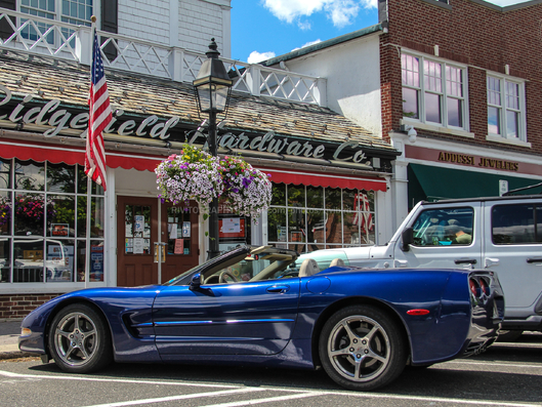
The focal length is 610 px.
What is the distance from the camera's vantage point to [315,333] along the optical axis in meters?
4.94

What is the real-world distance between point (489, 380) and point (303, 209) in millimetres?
8569

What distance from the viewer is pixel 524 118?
60.2ft

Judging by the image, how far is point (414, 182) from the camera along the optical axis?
1533cm

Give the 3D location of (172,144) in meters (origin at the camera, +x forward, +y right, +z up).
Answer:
(11.39, -1.83, 1.10)

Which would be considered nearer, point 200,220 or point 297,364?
point 297,364

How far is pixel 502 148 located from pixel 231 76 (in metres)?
7.94

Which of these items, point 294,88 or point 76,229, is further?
point 294,88

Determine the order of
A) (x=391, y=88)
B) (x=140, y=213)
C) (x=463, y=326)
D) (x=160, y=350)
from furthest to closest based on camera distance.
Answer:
(x=391, y=88)
(x=140, y=213)
(x=160, y=350)
(x=463, y=326)

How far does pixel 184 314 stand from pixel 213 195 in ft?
11.2

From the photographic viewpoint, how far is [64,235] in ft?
34.2

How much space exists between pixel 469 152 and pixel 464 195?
60.2 inches

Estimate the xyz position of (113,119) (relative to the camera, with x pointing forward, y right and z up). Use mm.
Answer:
(10444, -2690, 1432)

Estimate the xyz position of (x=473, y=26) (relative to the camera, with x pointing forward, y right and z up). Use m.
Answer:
(17.37, 5.69, 4.97)

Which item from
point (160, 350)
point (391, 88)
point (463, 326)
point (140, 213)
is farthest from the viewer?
point (391, 88)

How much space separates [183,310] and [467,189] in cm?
1235

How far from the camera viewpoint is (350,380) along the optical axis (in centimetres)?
475

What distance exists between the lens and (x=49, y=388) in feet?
16.8

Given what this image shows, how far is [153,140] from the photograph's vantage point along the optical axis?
11129 mm

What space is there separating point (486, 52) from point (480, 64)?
17.3 inches

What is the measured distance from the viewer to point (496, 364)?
6235mm

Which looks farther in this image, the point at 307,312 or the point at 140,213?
the point at 140,213

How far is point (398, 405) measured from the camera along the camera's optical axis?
4.33 metres
